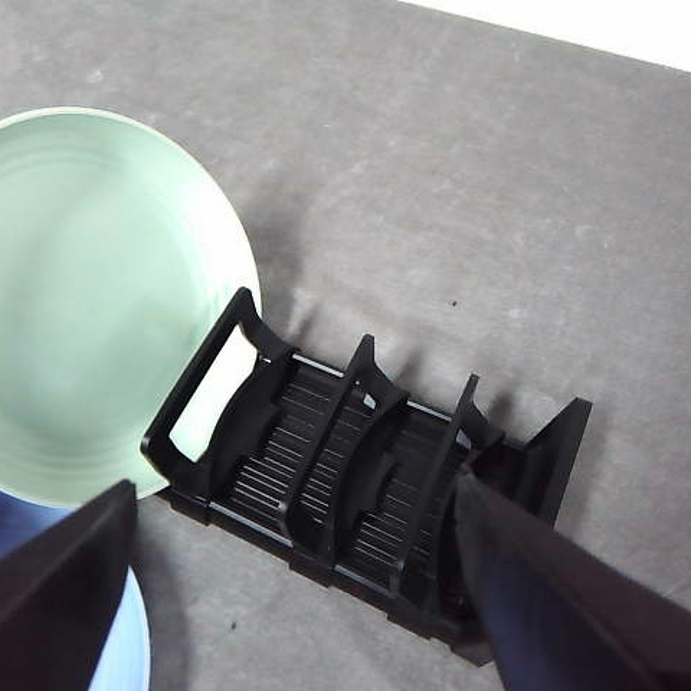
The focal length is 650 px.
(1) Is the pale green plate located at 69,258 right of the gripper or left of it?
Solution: Left
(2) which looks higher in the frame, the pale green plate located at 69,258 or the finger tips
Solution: The pale green plate located at 69,258
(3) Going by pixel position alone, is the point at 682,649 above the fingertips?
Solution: No
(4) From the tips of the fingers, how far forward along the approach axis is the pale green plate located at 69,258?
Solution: 23.5 cm
